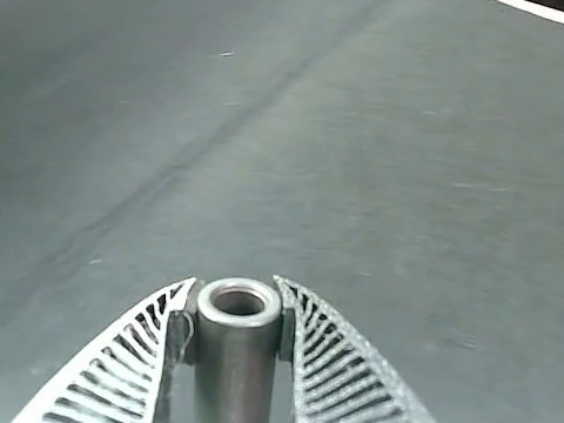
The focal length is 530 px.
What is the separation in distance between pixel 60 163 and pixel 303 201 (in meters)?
0.148

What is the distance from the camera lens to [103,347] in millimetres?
101

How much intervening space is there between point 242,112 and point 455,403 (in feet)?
0.664

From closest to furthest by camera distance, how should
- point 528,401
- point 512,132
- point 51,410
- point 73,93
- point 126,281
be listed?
point 51,410 → point 528,401 → point 126,281 → point 512,132 → point 73,93

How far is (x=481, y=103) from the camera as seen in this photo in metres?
0.324

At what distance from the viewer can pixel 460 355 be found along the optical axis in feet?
0.751

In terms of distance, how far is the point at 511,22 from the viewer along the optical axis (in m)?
0.372

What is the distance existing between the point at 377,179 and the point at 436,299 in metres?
0.075

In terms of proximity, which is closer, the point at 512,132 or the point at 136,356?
the point at 136,356

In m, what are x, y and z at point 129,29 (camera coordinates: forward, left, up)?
(0.398, 0.115, 0.137)

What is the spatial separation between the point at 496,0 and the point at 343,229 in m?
0.231

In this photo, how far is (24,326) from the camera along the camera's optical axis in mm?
246

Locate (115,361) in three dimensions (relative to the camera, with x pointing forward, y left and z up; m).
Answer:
(0.098, 0.031, -0.028)

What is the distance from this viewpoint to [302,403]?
94mm

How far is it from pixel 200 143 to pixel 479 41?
0.197m

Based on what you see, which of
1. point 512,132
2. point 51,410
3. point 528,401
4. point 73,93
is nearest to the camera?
point 51,410

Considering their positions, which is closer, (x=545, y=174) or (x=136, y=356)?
(x=136, y=356)

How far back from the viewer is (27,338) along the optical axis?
0.242m

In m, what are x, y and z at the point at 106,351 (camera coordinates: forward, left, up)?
(0.100, 0.034, -0.027)

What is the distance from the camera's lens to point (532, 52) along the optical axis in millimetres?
352

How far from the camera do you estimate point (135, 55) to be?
376 mm

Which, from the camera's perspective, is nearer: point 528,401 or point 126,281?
point 528,401

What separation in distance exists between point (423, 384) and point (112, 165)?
20.5cm
